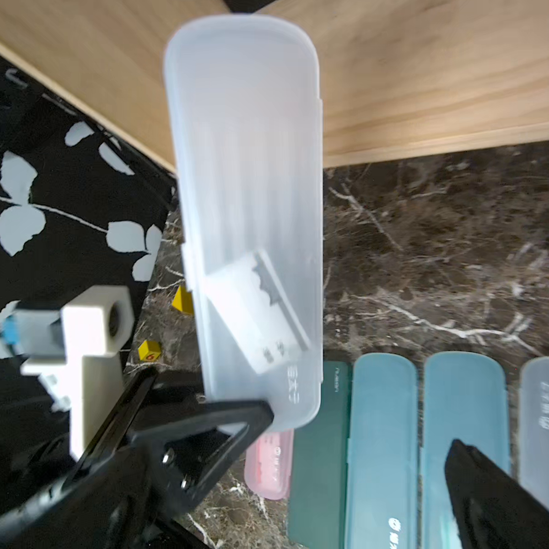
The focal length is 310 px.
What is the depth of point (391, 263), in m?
0.419
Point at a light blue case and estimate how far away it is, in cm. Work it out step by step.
Position in the image: (382, 444)
Edges: (347, 450), (417, 452)
Span in pixels = √((417 - 347)² + (452 - 450)²) = 70 px
Actual span ≈ 7.8 cm
Depth = focal length · actual span / span in pixels = 310 · 7.8 / 70 = 34.5 cm
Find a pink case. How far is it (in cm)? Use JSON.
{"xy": [266, 471], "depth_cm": 42.3}
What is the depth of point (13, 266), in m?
0.569
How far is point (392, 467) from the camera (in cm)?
33.9
